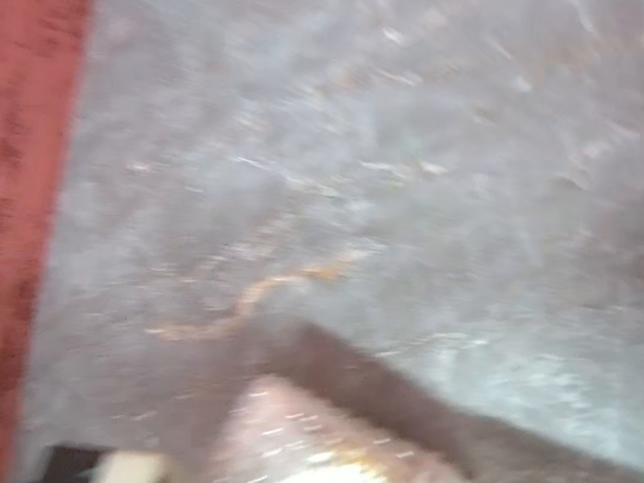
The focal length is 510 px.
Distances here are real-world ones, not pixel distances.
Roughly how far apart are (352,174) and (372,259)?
42mm

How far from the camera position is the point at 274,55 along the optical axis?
0.308 m

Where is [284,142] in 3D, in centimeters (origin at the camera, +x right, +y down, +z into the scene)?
(-1.9, -4.9, 28.7)

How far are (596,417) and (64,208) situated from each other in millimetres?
483

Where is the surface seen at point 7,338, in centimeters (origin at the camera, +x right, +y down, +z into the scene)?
(-31.5, 9.4, 53.6)

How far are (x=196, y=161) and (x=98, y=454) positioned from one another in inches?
7.65

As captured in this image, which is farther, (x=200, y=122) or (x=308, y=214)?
(x=200, y=122)

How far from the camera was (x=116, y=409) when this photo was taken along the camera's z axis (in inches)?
14.31

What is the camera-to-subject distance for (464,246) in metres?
0.194

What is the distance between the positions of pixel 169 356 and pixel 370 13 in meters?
0.223

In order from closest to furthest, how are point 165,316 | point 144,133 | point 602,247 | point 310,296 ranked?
point 602,247 < point 310,296 < point 165,316 < point 144,133

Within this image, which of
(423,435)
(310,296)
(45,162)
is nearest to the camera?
(423,435)

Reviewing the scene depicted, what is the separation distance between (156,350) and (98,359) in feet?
0.278

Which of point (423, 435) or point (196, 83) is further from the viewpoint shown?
point (196, 83)

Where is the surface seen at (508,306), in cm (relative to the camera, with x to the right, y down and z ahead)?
(6.8, 2.2, 17.6)

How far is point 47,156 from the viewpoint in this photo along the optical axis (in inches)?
21.68

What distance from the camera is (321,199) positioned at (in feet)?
0.841

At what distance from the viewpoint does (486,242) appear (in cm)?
18.8

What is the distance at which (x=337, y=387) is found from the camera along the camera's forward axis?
0.226 m

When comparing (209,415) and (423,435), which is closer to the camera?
(423,435)

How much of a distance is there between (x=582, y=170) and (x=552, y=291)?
40 mm

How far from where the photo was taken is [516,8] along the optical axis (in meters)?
0.200

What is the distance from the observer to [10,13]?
523 millimetres
